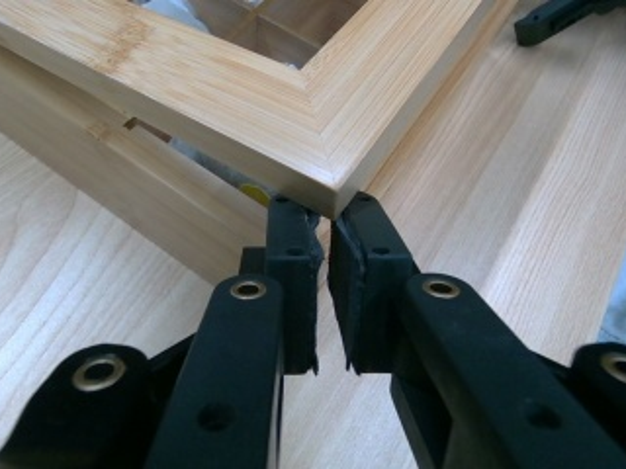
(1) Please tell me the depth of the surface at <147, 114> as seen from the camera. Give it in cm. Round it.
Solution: Roughly 10 cm
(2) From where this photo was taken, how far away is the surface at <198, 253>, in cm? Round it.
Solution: Roughly 16 cm
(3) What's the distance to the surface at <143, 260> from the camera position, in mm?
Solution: Roughly 189 mm
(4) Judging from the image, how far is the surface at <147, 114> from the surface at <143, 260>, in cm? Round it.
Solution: Roughly 10 cm
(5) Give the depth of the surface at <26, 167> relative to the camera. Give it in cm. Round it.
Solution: Roughly 20 cm
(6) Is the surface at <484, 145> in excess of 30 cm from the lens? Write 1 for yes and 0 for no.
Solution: 0
